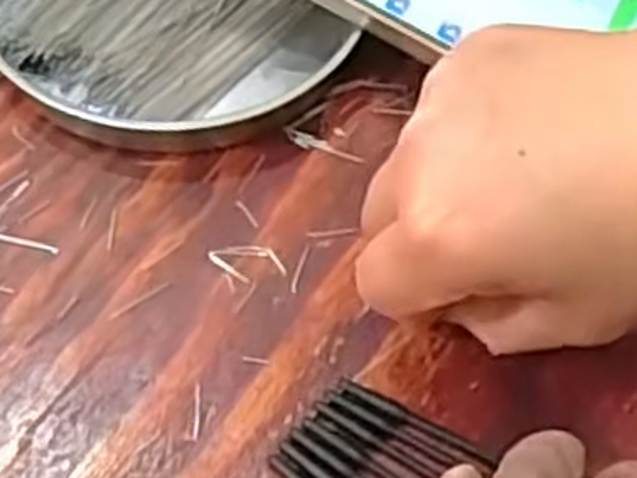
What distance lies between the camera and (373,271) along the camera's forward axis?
0.914ft

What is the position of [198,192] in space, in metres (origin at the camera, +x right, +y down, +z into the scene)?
(-0.037, -0.014, 0.347)

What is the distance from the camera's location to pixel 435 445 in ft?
1.013

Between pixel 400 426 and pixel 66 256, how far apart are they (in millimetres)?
110

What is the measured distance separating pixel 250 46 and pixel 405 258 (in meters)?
0.134

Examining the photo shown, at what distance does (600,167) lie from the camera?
248 mm

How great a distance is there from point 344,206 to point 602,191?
111 millimetres

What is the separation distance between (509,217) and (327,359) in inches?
3.60

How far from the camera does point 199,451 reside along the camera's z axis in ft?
1.018

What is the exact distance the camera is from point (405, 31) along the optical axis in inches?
13.55

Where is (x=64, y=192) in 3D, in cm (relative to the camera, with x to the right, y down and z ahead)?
(-7.7, -1.4, 34.6)

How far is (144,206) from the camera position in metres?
0.345

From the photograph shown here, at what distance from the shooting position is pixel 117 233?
1.115 feet

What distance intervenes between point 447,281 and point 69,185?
0.140 m

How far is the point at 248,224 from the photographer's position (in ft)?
1.120

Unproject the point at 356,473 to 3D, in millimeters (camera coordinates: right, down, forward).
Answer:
(10, 62, 304)

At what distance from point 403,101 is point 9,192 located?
0.415 feet

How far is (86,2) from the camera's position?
0.364 metres
